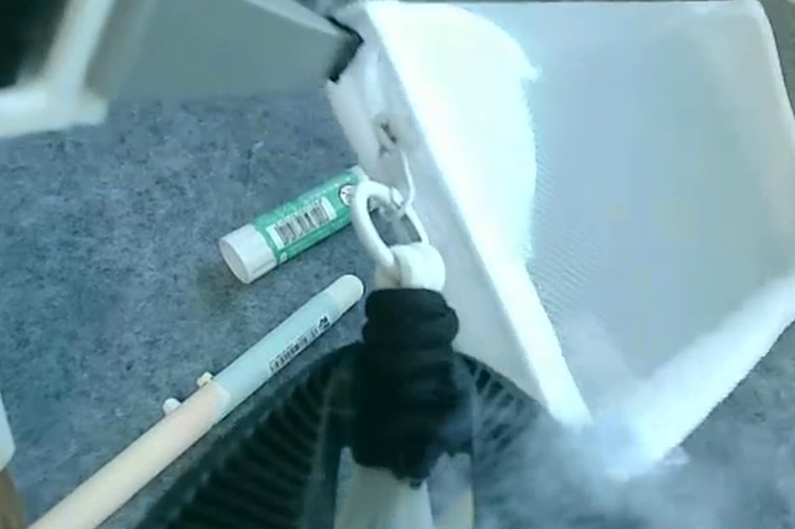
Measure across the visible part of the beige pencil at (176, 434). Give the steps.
True span ≈ 1.2 cm
Endpoints: (161, 417), (187, 447)
Span in pixels = √((187 − 161)² + (447 − 417)²) = 40 px
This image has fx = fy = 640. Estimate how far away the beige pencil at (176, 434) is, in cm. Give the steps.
Distance = focal length × true span ÷ span in pixels = 640 × 1.2 ÷ 40 = 19.2 cm
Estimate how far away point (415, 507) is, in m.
0.116
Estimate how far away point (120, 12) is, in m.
0.101
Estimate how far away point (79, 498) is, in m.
0.178
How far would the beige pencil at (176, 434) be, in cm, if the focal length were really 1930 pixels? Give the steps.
Distance = focal length × true span ÷ span in pixels = 1930 × 1.2 ÷ 40 = 57.9 cm
